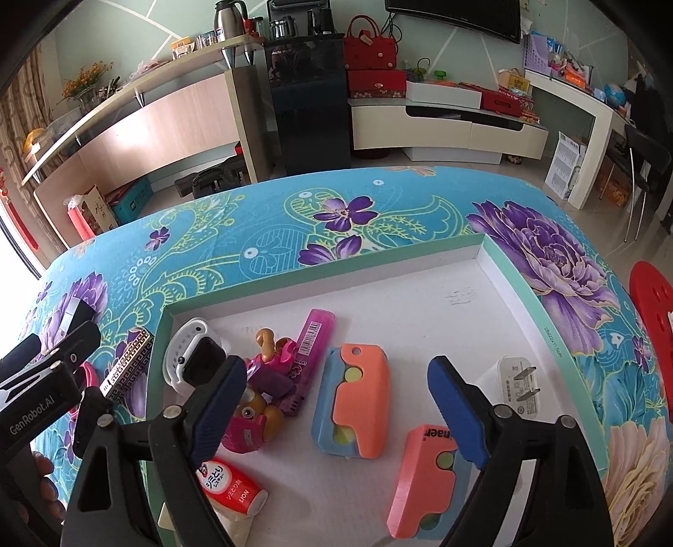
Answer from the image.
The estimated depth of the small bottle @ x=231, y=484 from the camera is eleven centimetres.
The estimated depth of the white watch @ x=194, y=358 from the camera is fifteen centimetres.
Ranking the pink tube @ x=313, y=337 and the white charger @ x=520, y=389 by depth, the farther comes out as the pink tube.
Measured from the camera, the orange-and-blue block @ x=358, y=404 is thirteen centimetres away.
